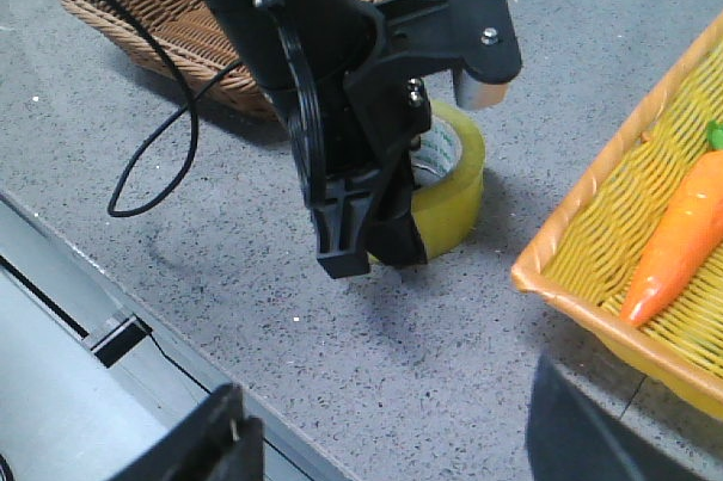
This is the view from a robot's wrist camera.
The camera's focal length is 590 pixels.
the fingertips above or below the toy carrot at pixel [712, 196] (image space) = below
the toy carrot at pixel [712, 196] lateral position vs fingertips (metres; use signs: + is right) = +0.186
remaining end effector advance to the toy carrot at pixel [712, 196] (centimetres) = 23.3
